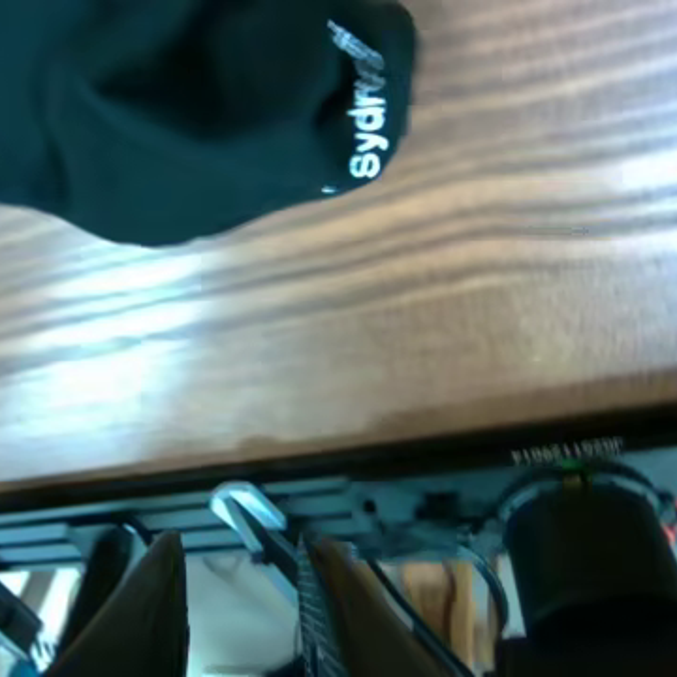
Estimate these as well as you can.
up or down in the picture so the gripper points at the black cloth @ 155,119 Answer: up
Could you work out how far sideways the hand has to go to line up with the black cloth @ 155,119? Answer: 1.3 inches to the left
